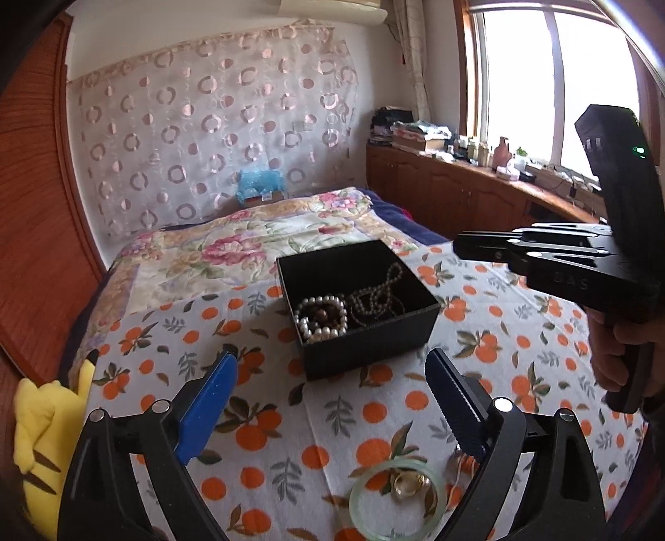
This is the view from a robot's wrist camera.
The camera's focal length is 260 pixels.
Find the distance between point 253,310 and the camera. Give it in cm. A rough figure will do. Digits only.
29

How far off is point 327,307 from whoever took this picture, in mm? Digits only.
262

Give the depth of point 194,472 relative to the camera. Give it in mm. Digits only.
141

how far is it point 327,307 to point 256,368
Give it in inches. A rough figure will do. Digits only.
4

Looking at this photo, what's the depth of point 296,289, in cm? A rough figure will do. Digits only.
29

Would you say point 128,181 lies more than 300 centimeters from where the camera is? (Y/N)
N

